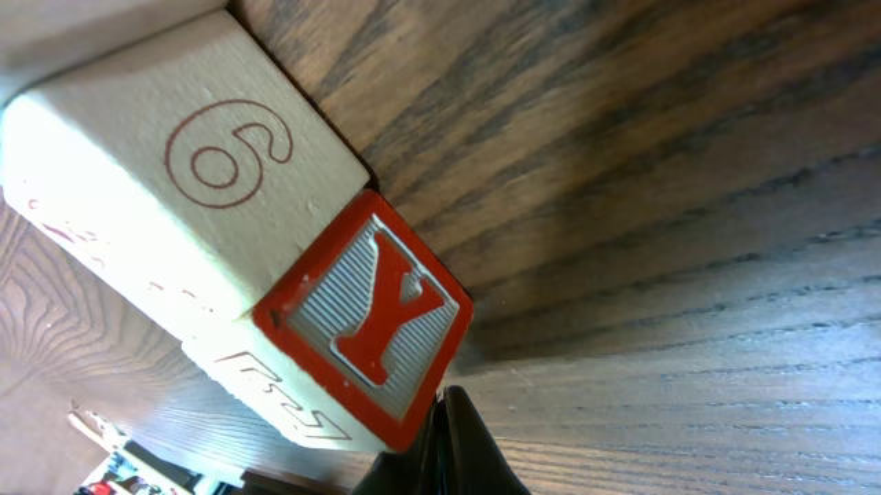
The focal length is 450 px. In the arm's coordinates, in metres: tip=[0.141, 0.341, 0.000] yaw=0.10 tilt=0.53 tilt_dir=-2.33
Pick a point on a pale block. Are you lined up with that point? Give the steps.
Pale block: pixel (182, 171)
Where the gripper would land: (454, 369)
Gap right in the image ≈ -0.028 m
Gap up in the image ≈ 0.060 m
Image right, in the arm's axes = (cos(yaw), sin(yaw)) = (cos(0.10), sin(0.10)) = (0.995, 0.100)
Image up, in the arm's axes = (-sin(yaw), cos(yaw)) = (-0.100, 0.995)
Move = gap right · image right + gap up · image up = -0.028 · (0.995, 0.100) + 0.060 · (-0.100, 0.995) = (-0.034, 0.057) m
Target = tip + move = (0.141, 0.341) + (-0.034, 0.057) = (0.107, 0.398) m
Length of the move = √((-0.034)² + 0.057²) = 0.066 m
Lined up (within 0.02 m)? 0.066 ≥ 0.02, so no
